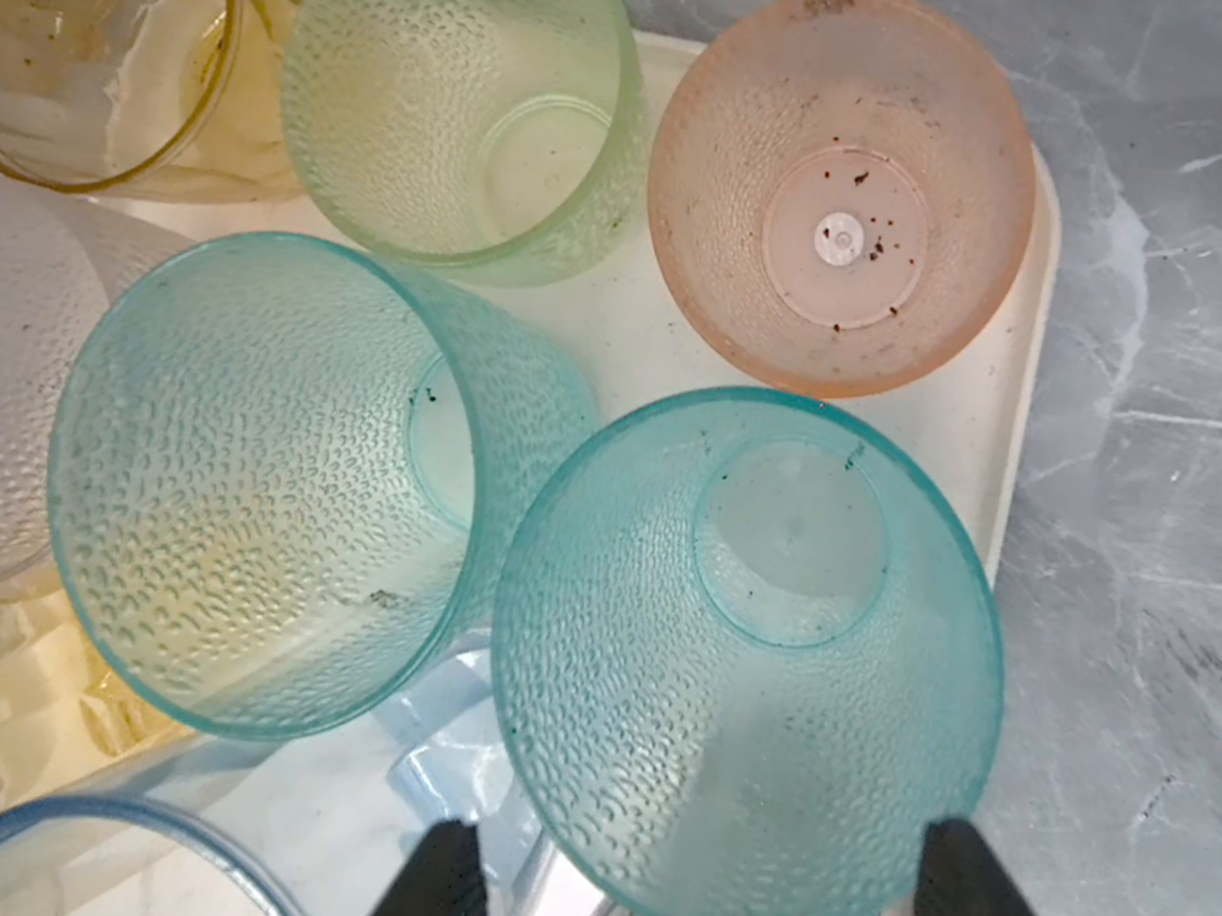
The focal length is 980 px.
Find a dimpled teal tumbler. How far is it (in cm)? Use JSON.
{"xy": [744, 652], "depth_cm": 15.1}
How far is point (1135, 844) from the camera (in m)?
0.250
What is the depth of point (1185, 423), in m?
0.254
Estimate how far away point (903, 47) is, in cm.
18.5
